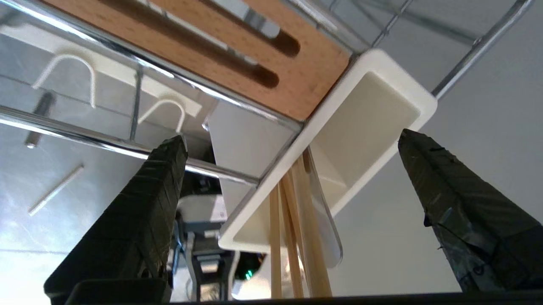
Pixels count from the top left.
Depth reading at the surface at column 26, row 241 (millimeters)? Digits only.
907
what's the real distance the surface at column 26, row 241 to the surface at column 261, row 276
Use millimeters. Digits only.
783
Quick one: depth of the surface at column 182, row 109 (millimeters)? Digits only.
749
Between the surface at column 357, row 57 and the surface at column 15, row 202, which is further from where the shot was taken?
surface at column 15, row 202
